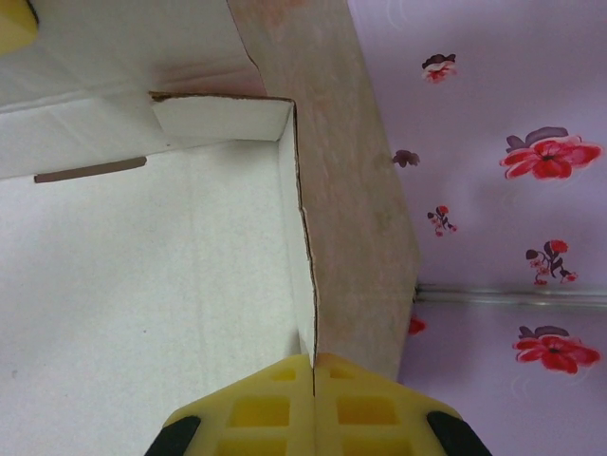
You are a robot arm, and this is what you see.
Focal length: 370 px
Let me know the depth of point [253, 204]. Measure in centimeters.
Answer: 16.0
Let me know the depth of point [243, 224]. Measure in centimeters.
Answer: 16.0
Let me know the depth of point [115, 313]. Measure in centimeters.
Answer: 16.2
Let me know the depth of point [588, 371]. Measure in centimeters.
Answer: 56.4
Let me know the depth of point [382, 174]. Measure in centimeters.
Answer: 55.8
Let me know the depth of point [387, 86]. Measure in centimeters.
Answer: 53.1
